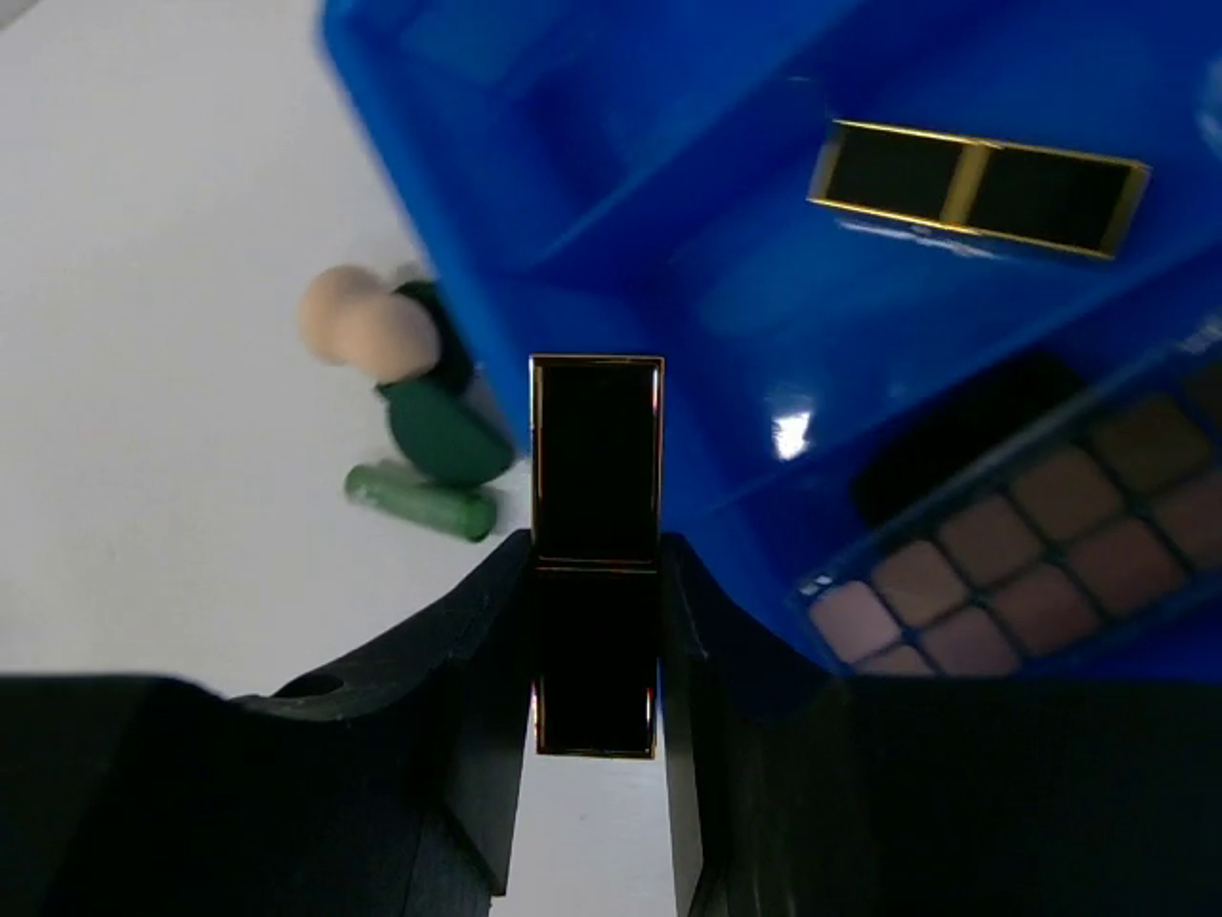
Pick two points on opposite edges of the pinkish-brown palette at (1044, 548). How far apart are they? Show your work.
True size ≈ 4.5 cm
Edges: (1003, 472), (1091, 637)
Size in the image = √((1091 − 1003)² + (637 − 472)²) = 187 px
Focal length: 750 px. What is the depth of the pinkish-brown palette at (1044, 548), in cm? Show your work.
Distance = focal length × true size / size in the image = 750 × 4.5 / 187 = 18.0 cm
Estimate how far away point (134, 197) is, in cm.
38.4
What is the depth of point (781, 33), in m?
0.229
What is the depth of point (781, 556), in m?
0.241
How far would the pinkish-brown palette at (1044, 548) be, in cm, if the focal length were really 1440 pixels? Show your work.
Distance = focal length × true size / size in the image = 1440 × 4.5 / 187 = 34.7 cm
